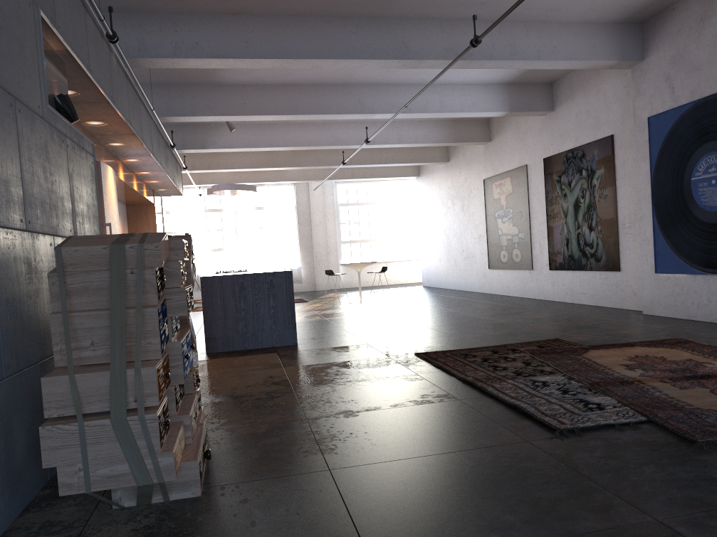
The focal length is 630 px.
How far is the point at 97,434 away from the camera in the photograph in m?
2.69

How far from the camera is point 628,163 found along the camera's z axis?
925 cm

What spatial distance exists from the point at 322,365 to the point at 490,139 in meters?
9.33

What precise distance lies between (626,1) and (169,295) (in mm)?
6913

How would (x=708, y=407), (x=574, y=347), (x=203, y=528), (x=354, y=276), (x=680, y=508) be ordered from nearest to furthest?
(x=680, y=508) → (x=203, y=528) → (x=708, y=407) → (x=574, y=347) → (x=354, y=276)

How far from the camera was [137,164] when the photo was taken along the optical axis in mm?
9861

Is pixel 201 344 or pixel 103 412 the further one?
pixel 201 344

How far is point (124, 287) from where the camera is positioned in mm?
2922

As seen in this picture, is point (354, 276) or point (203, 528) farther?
point (354, 276)

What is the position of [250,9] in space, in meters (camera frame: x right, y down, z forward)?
(-1.22, -2.95, 7.30)

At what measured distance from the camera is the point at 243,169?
1612 centimetres

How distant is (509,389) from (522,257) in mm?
8718

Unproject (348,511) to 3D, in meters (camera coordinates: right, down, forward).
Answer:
(-0.04, 1.04, 2.67)

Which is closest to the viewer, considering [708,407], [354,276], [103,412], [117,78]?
[103,412]

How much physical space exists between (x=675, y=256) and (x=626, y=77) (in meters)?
2.90

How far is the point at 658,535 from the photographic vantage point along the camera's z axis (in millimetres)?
2213

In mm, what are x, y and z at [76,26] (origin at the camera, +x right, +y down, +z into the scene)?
(-2152, -1848, 4961)

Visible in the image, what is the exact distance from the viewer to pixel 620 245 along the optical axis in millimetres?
9566

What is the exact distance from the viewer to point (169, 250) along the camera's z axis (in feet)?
11.4

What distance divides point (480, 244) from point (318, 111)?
6253 millimetres

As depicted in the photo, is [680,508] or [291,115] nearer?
[680,508]

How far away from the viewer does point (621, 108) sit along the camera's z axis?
30.6 feet

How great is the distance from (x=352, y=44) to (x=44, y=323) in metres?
5.38
